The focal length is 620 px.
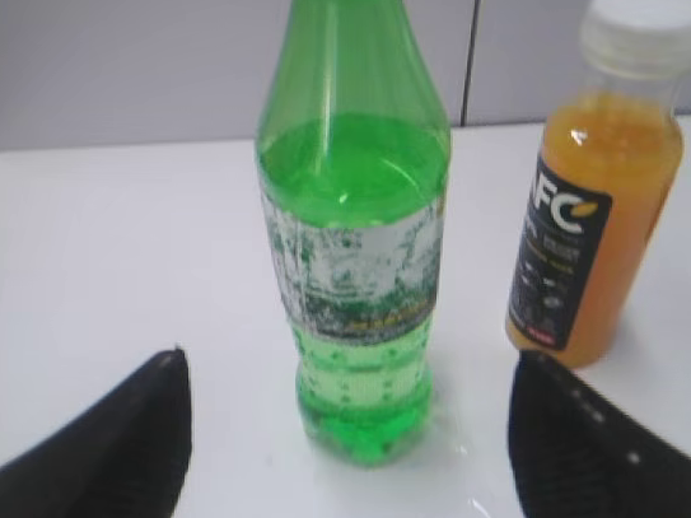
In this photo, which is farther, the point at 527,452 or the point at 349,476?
the point at 349,476

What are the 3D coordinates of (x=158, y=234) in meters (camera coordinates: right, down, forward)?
(-0.111, -0.014, 0.370)

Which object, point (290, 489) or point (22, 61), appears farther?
point (22, 61)

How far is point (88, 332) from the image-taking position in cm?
32.0

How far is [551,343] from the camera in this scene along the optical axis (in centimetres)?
28.9

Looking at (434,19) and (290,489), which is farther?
(434,19)

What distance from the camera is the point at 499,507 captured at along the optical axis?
0.824 ft

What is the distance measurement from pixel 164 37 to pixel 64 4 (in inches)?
2.66

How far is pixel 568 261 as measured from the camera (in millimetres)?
253

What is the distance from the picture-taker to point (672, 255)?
352 mm

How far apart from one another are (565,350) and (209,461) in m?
0.17

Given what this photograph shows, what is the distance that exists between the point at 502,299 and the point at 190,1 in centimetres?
28.6

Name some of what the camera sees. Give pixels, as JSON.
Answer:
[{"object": "sprite", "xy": [355, 224]}]

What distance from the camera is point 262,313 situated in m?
0.33

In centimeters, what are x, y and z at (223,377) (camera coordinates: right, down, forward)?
(-5.8, 5.6, 29.8)

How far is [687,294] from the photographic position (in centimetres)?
32.9

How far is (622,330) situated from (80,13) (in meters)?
0.39

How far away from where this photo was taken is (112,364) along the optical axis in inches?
12.14
